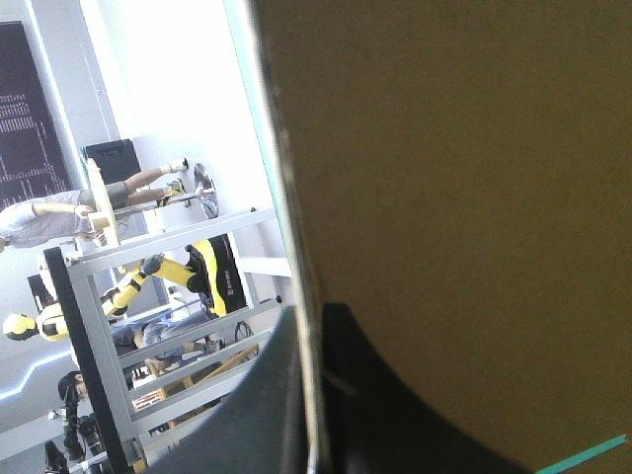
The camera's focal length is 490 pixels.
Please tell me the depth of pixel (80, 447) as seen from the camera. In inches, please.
Depth: 97 inches.

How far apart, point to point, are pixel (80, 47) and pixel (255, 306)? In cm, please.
Straight line: 353 centimeters.

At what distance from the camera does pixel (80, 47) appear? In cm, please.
511 centimeters from the camera.

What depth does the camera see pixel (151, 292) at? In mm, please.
About 4405 millimeters from the camera.

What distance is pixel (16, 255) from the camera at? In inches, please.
That's 156 inches.

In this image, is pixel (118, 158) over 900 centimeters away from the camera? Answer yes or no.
No

